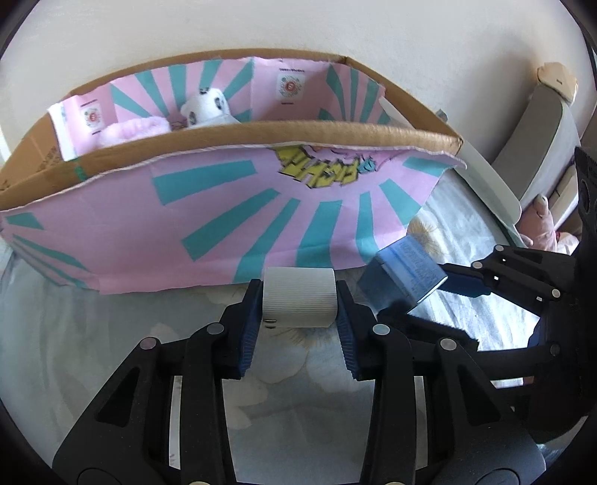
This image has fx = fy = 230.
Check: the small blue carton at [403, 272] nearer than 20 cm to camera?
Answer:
Yes.
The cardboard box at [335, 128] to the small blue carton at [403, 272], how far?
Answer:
9.0 cm.
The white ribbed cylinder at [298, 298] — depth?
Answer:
10.6 cm.
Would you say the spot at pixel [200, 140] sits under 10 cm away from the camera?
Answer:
Yes.
